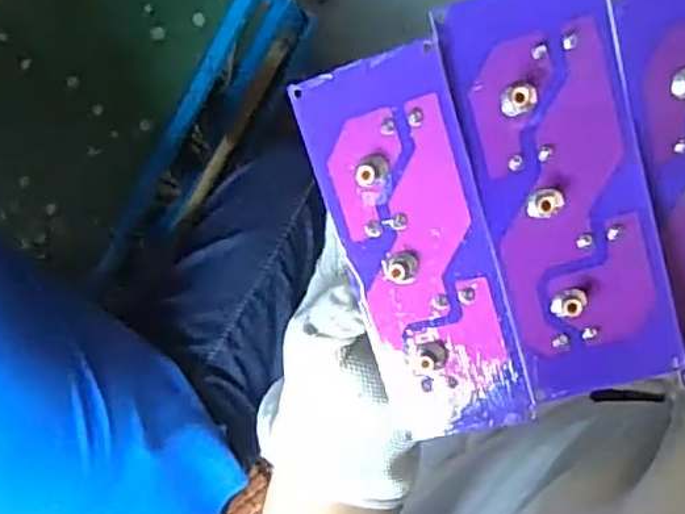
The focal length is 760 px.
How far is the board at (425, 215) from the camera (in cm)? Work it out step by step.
Opposite edges: (359, 60), (466, 431)
Actual size ~ 13.5 cm
Size in pixels = sqrt((466 - 359)**2 + (431 - 60)**2) = 386 px
Depth = focal length * actual size / size in pixels = 760 * 13.5 / 386 = 26.6 cm
